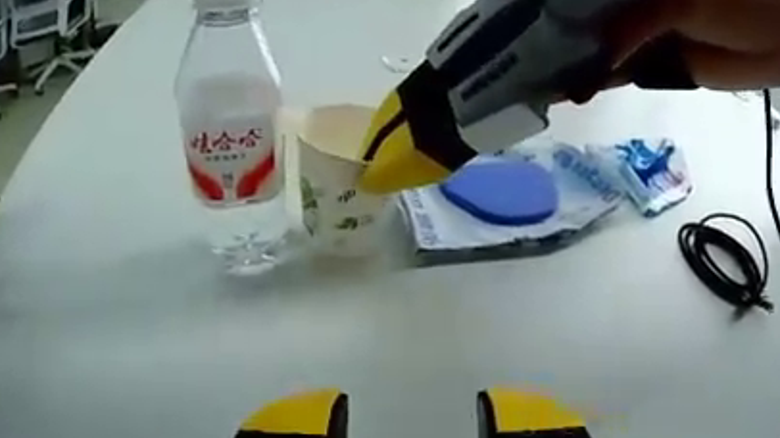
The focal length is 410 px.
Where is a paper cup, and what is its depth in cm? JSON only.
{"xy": [344, 218], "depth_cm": 22.3}
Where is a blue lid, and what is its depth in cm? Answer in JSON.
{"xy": [502, 191], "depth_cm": 32.0}
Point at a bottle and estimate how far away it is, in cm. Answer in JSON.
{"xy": [229, 85], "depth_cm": 15.4}
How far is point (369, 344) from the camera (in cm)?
21.2
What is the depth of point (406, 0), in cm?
85.4
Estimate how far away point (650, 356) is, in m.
0.230
